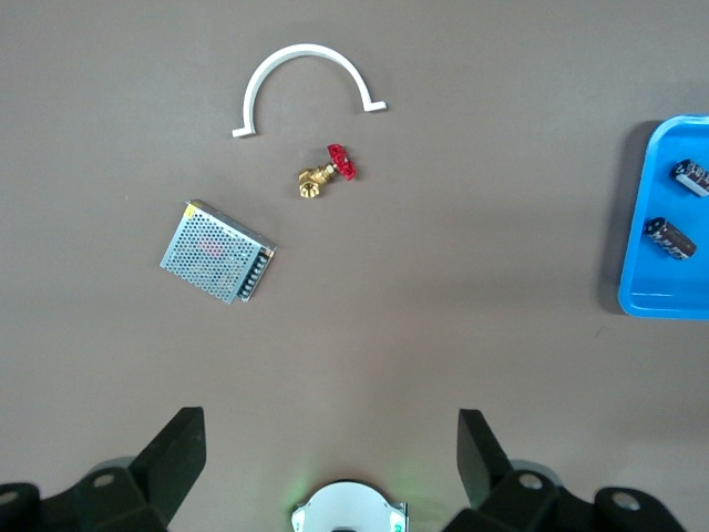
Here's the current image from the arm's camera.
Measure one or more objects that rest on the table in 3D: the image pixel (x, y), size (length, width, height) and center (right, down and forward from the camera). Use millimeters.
- brass valve: [311, 181], [76, 46, 46], [-40, -122, 561] mm
- metal power supply: [209, 249], [128, 110, 38], [-185, -18, 597] mm

